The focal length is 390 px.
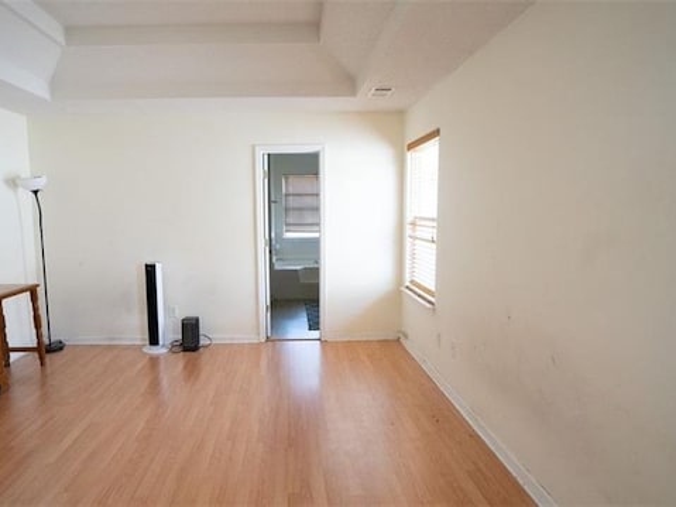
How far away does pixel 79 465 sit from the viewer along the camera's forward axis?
2.04 m

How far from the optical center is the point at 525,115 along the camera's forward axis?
6.65 feet

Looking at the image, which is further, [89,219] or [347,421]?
[89,219]

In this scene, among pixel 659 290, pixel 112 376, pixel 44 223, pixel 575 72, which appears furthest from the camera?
pixel 44 223

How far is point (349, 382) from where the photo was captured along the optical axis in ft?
10.6

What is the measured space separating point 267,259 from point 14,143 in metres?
2.71

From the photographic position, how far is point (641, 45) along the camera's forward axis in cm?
139

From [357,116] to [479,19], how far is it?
2.03 meters

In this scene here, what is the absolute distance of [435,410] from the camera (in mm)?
2805

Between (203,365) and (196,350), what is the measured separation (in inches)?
15.9

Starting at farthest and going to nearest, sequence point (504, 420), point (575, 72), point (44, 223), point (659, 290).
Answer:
point (44, 223), point (504, 420), point (575, 72), point (659, 290)

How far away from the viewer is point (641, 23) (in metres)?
1.39

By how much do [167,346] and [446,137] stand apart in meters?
3.36

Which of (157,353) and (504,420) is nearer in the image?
(504,420)

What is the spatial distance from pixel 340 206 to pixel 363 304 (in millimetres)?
1092

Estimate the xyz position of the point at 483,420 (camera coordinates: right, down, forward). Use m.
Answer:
(0.89, 1.04, 2.49)

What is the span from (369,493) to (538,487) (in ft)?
2.66

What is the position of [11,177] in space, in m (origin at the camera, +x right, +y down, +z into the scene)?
(-3.13, -0.73, 3.43)

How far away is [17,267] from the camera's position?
353 cm

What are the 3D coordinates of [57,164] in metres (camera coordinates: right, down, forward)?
(-2.92, -0.92, 3.75)

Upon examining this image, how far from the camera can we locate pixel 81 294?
3937 millimetres

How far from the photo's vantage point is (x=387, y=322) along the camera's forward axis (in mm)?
4311

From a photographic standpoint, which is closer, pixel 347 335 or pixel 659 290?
pixel 659 290
